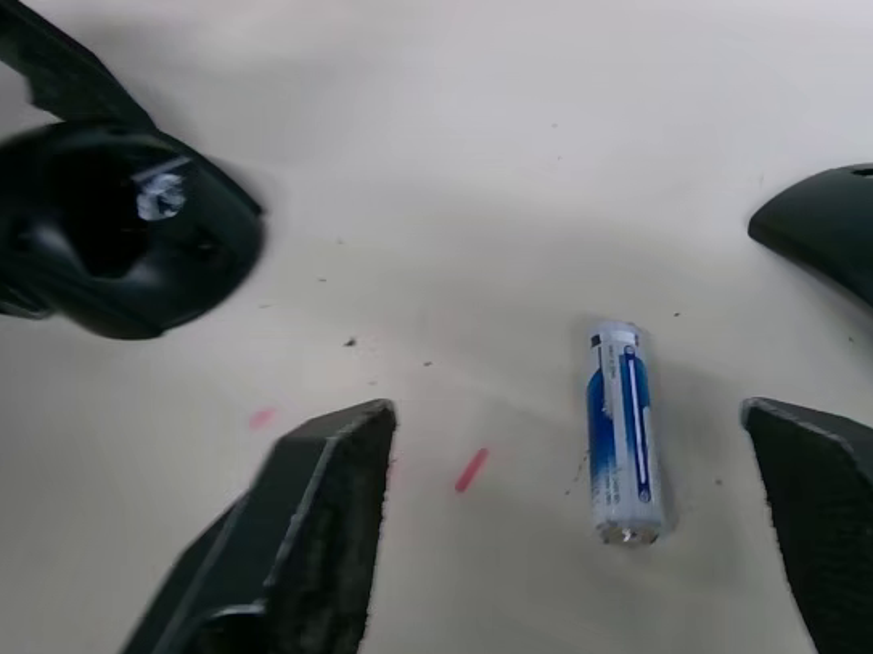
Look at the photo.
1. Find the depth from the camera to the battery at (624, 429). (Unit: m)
It's roughly 0.131 m from the lens.
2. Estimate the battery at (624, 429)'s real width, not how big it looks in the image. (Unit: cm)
Approximately 1.3 cm.
